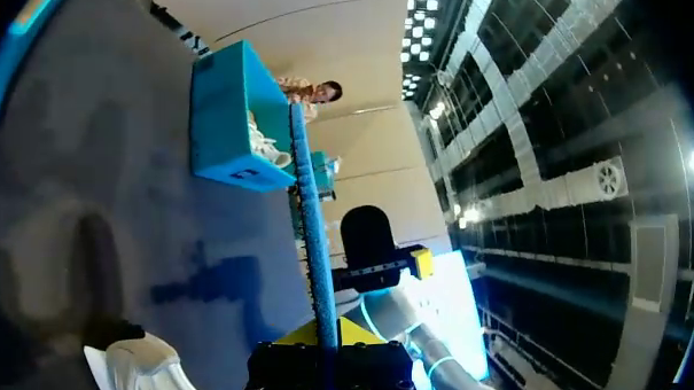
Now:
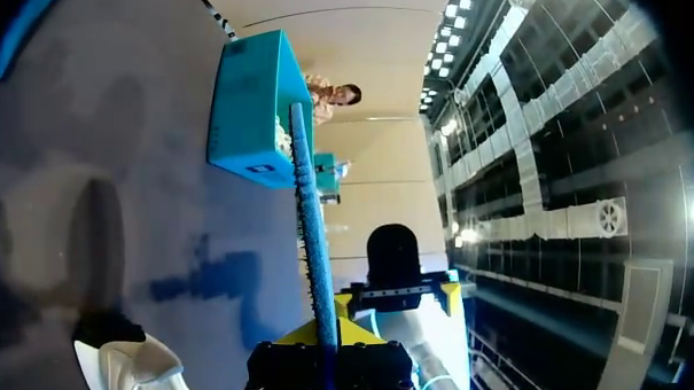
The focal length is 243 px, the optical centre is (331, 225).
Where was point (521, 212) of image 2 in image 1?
[520, 186]
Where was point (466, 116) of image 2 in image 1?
[452, 97]
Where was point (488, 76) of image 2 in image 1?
[468, 54]
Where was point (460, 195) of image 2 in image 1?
[458, 176]
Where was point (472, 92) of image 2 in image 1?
[454, 72]
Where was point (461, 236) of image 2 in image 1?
[464, 217]
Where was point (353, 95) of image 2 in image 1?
[334, 92]
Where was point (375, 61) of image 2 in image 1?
[352, 55]
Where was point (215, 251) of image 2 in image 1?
[211, 257]
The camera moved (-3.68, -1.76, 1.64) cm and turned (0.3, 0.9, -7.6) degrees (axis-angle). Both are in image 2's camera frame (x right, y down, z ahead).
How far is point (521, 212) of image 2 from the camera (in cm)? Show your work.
Match in image 1: (520, 186)
Lens distortion: too large to triangulate
Estimated depth ≈ 376.5 cm
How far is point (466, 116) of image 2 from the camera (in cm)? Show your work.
Match in image 1: (452, 97)
Lens distortion: too large to triangulate
Estimated depth ≈ 515.8 cm
